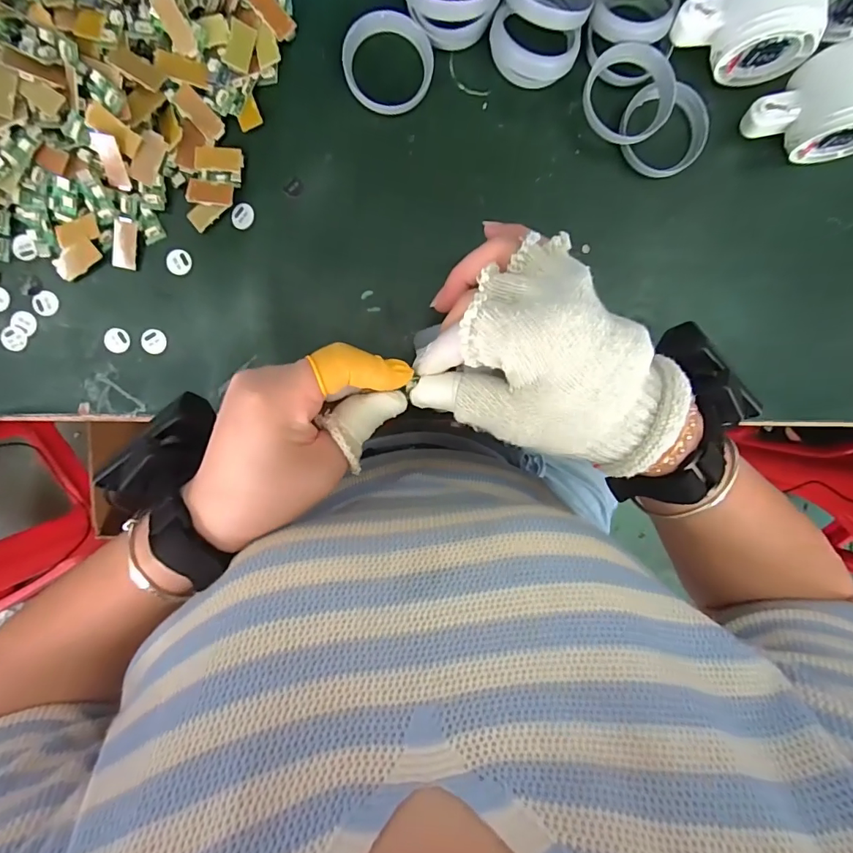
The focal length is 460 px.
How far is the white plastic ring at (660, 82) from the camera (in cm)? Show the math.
Edge pixels: (629, 42), (629, 145)
Actual span ≈ 7.0 cm
Span in pixels = 145 - 42 = 103 px
Depth = focal length * actual span / span in pixels = 460 * 7.0 / 103 = 31.3 cm
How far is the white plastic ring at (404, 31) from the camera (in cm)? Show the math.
Edge pixels: (387, 9), (387, 116)
Actual span ≈ 7.2 cm
Span in pixels = 116 - 9 = 107 px
Depth = focal length * actual span / span in pixels = 460 * 7.2 / 107 = 31.0 cm
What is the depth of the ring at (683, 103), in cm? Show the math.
Edge pixels: (652, 83), (652, 178)
Actual span ≈ 6.6 cm
Span in pixels = 178 - 83 = 95 px
Depth = focal length * actual span / span in pixels = 460 * 6.6 / 95 = 32.0 cm
